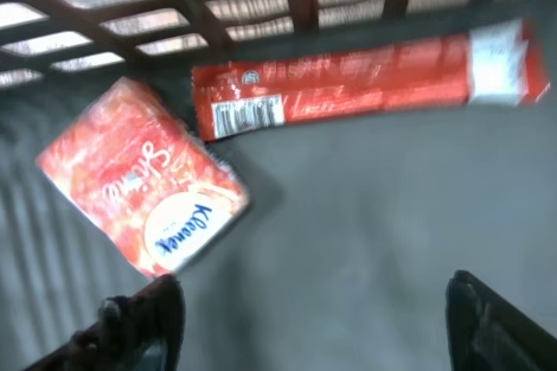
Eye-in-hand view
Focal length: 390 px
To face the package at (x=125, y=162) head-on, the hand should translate 8cm left and 0cm up.
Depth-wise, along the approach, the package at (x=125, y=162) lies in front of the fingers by 7cm.
